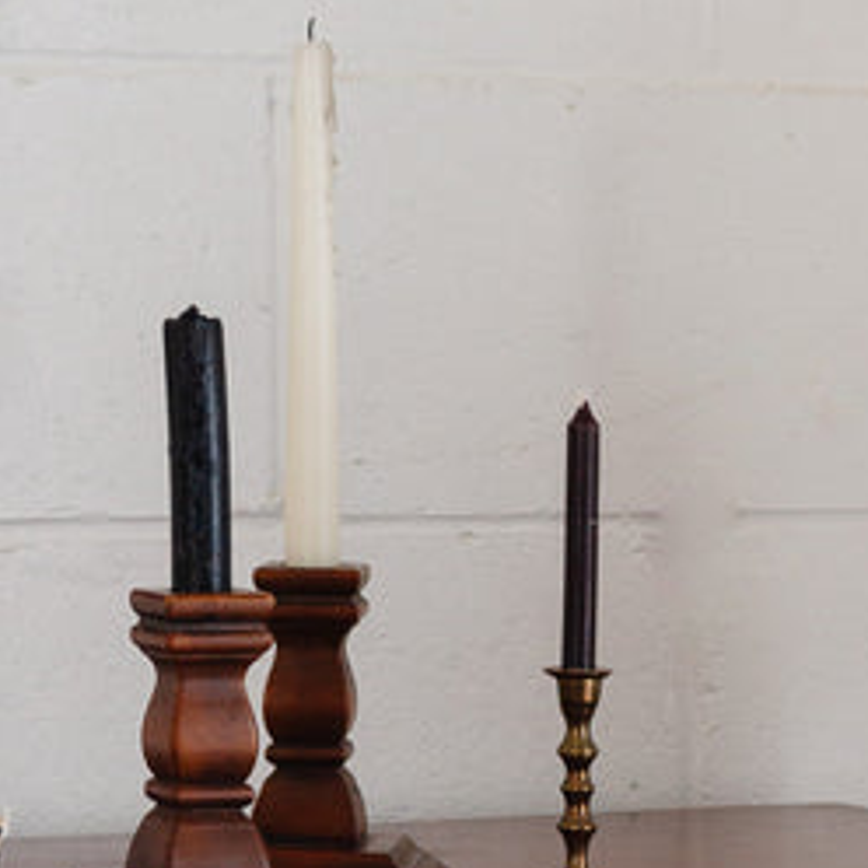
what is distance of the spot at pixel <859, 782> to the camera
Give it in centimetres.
221.1 cm

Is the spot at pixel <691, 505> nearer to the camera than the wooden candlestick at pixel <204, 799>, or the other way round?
The wooden candlestick at pixel <204, 799>

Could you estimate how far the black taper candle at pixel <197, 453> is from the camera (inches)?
69.4 in

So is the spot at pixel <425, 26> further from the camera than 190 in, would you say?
No

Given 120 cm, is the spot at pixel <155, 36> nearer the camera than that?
No

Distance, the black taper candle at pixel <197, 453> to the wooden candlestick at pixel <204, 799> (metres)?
0.127 m

